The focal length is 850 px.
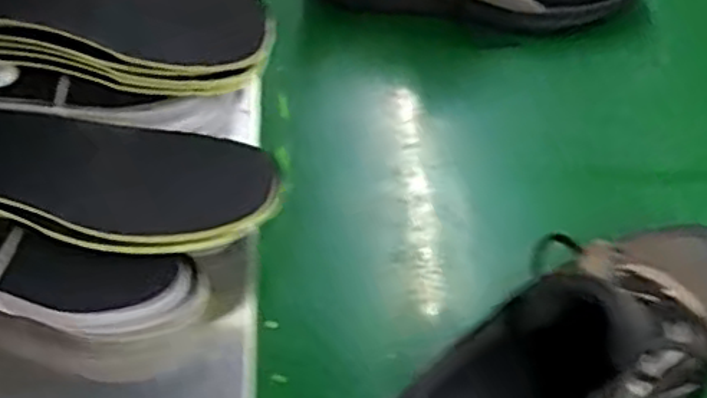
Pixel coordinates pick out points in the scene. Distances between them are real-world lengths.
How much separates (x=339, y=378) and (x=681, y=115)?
1.253ft

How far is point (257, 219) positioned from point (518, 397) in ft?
0.690

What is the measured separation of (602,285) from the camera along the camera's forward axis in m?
0.492

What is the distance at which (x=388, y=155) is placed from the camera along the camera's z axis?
2.405 feet

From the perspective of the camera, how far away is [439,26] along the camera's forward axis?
2.660 feet

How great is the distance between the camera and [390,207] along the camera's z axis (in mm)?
701

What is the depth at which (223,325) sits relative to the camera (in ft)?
2.084

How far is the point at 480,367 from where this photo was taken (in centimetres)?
53.8

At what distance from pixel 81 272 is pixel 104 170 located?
0.109 metres

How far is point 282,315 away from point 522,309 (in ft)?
0.673

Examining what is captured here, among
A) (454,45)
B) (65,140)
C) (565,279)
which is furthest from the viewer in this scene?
(454,45)

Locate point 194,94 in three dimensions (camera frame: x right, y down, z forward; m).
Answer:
(-0.119, -0.079, 0.630)

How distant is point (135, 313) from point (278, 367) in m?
0.117

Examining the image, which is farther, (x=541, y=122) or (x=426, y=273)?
(x=541, y=122)

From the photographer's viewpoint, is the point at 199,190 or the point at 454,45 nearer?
the point at 199,190

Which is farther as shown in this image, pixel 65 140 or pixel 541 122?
pixel 541 122

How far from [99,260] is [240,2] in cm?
23.2

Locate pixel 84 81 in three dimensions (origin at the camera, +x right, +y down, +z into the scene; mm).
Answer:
(-205, -90, 633)

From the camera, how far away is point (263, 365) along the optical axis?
626 mm

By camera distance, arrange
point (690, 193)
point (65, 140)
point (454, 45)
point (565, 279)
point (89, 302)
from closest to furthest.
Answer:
point (565, 279), point (89, 302), point (65, 140), point (690, 193), point (454, 45)

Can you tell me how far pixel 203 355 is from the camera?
62.0 cm

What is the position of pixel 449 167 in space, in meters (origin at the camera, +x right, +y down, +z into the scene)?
(0.085, -0.028, 0.756)

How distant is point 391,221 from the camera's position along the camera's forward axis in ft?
2.278
